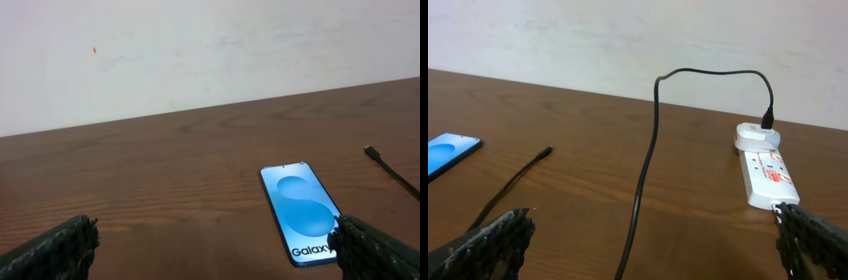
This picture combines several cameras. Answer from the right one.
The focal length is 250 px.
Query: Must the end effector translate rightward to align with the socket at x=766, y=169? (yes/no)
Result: Yes
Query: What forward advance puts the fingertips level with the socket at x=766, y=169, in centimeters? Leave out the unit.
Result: 25.1
